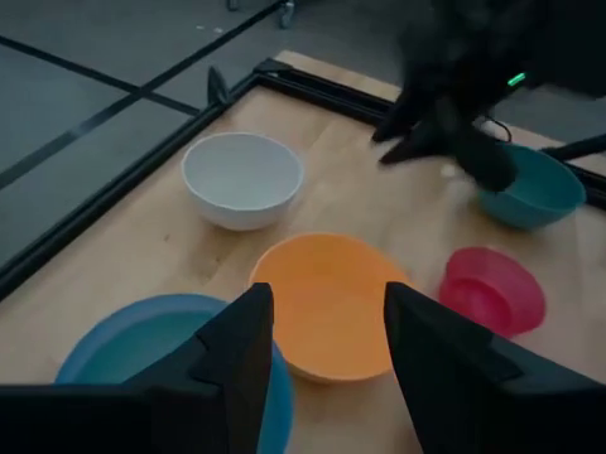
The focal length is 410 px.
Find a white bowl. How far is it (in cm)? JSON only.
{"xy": [244, 170], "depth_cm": 57.0}
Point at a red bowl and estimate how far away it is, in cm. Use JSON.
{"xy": [490, 290], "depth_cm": 51.9}
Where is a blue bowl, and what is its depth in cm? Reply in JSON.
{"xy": [543, 196], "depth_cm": 63.1}
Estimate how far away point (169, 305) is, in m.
0.350
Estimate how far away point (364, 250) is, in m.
0.458
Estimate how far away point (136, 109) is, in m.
1.993
